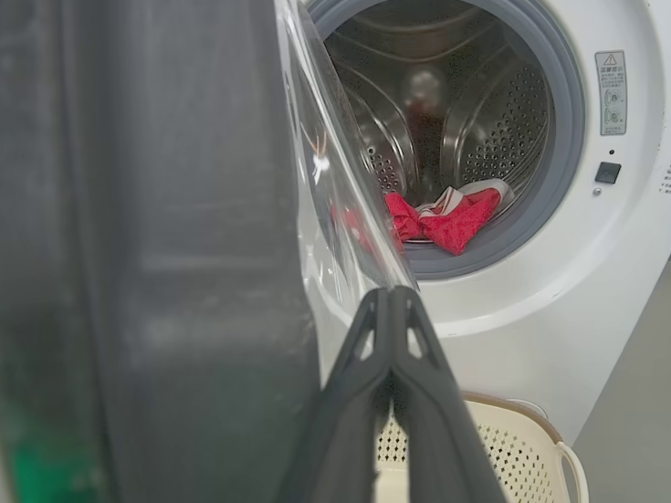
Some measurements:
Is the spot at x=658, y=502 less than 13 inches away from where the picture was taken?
No.

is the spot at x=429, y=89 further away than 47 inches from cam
No.

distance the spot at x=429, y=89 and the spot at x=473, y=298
16.5 inches.

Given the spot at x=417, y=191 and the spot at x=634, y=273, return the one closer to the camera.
The spot at x=634, y=273.

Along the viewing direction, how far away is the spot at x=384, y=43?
29.8 inches.

